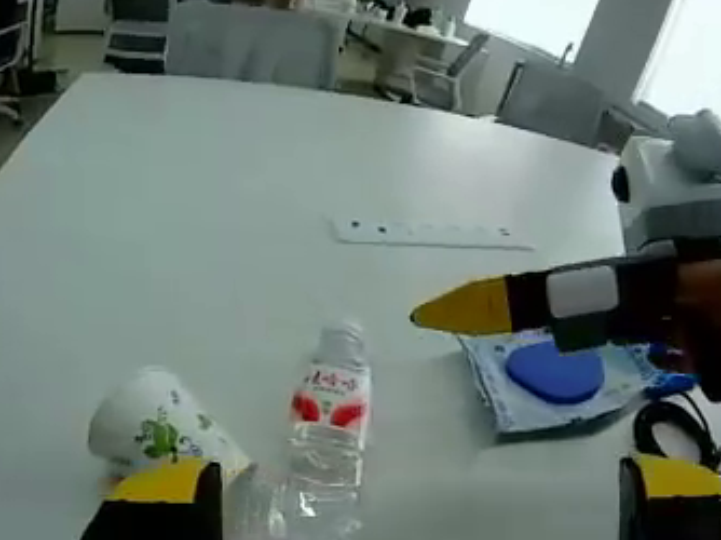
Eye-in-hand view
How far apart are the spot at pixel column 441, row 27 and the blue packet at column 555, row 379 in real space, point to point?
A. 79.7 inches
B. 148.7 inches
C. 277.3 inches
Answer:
B. 148.7 inches
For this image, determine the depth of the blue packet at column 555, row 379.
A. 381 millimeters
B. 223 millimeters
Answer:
A. 381 millimeters
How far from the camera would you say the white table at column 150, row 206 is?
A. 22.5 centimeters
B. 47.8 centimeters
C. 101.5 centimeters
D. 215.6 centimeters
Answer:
B. 47.8 centimeters
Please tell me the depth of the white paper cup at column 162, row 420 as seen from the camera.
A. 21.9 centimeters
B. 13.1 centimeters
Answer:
A. 21.9 centimeters
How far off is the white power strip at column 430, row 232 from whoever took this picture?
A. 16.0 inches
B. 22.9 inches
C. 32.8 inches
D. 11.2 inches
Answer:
B. 22.9 inches
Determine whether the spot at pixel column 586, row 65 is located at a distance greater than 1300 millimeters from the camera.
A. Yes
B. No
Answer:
A. Yes
